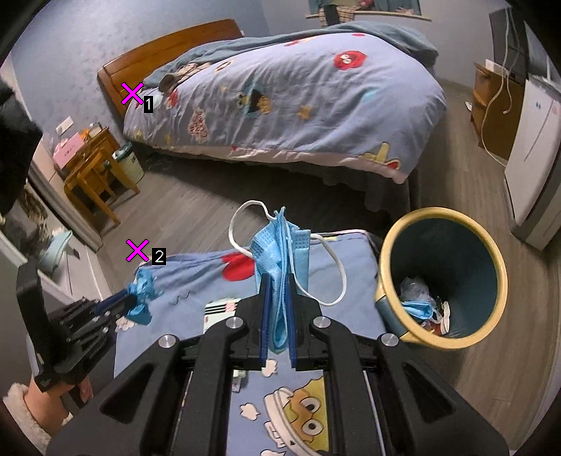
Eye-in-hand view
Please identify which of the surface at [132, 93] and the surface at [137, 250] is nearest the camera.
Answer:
surface at [137, 250]
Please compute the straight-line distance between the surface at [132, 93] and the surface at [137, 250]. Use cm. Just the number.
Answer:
147.6
